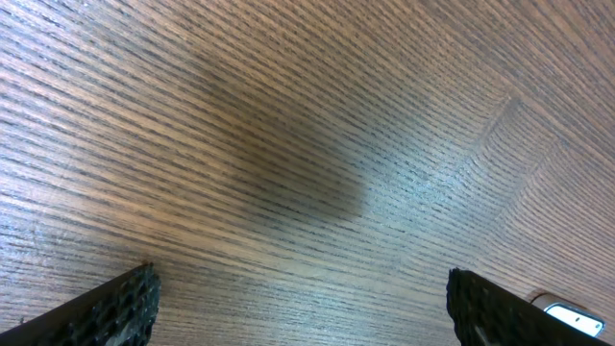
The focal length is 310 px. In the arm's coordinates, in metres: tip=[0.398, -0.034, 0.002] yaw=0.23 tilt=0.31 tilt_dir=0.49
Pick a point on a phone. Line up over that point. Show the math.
Phone: pixel (564, 310)
Going straight down, the gripper lands at: (291, 252)
Error right in the picture ≈ 0.157 m
Error up in the picture ≈ -0.068 m
Picture right, in the arm's axes = (cos(yaw), sin(yaw)) = (cos(0.23), sin(0.23)) = (0.974, 0.228)
Picture up, in the arm's axes = (-sin(yaw), cos(yaw)) = (-0.228, 0.974)
Move = error right × picture right + error up × picture up = 0.157 × (0.974, 0.228) + (-0.068) × (-0.228, 0.974) = (0.168, -0.030) m
New position = tip + move = (0.398, -0.034) + (0.168, -0.030) = (0.566, -0.064) m
Length of the move = √(0.168² + (-0.030)²) = 0.171 m
Already lined up (within 0.02 m)? 0.171 ≥ 0.02, so no
